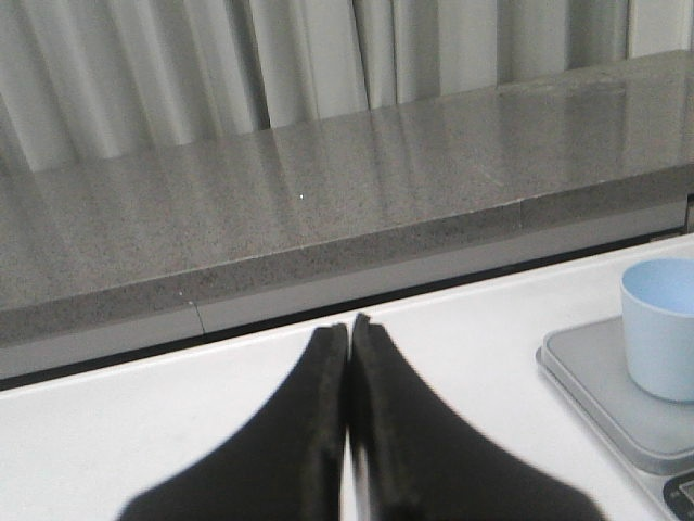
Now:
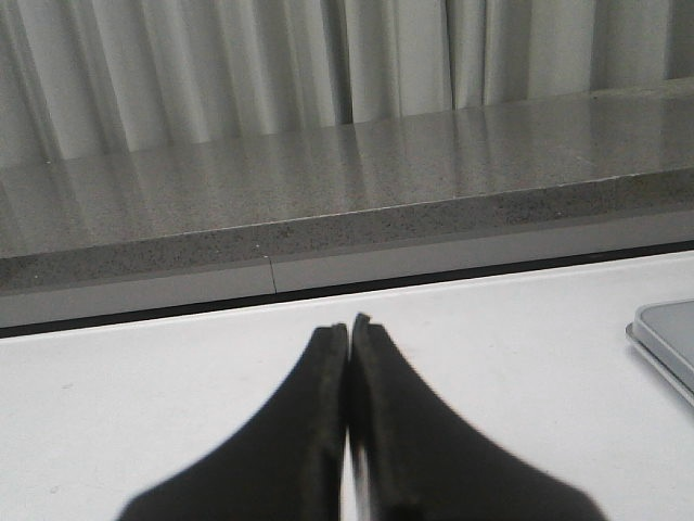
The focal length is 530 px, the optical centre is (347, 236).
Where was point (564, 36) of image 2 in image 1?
[470, 31]
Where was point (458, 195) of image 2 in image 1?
[377, 227]
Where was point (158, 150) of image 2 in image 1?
[64, 168]
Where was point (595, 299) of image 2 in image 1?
[508, 318]
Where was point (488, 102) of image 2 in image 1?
[402, 101]
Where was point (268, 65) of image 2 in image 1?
[176, 72]
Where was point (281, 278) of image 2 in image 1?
[205, 319]
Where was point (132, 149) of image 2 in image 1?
[35, 169]
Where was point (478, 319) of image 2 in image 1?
[404, 350]
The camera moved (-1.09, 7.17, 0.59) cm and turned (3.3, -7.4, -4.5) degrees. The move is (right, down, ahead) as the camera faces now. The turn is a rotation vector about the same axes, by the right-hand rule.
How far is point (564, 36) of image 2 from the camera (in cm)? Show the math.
Same point in image 1: (470, 31)
Lens distortion: small
With the camera's turn undone = (470, 31) rotated by (-3.3, 7.4, 4.5) degrees = (557, 71)
Parallax in y = 71 - 36 = 35 px
Pixels from centre = 71 - 236 = -165 px
Depth = (focal length × move down - pixels from centre × move ahead) / parallax = (530 × 7.17 - (-165) × 0.59) / 35 = (3800.1 - (-97.35)) / 35 = 3897.45 / 35 = 111.4 cm
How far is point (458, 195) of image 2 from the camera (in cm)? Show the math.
Same point in image 1: (377, 227)
Lens distortion: small
With the camera's turn undone = (377, 227) rotated by (-3.3, 7.4, 4.5) degrees = (446, 263)
Parallax in y = 263 - 195 = 68 px
Pixels from centre = 263 - 236 = 27 px
Depth = (focal length × move down - pixels from centre × move ahead) / parallax = (530 × 7.17 - 27 × 0.59) / 68 = (3800.1 - 15.93) / 68 = 3784.17 / 68 = 55.6 cm
